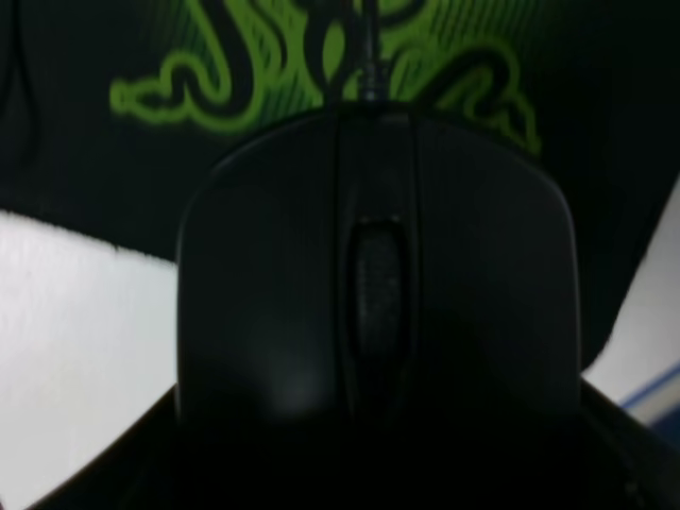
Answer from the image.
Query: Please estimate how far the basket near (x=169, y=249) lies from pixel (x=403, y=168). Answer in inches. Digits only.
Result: Can't see any basket.
